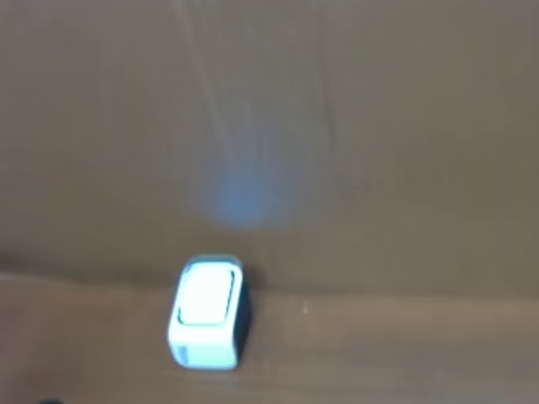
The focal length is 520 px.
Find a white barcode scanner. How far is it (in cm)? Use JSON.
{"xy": [211, 315], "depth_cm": 68.2}
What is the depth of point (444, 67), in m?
0.520
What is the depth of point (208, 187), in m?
0.698
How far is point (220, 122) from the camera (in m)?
0.621
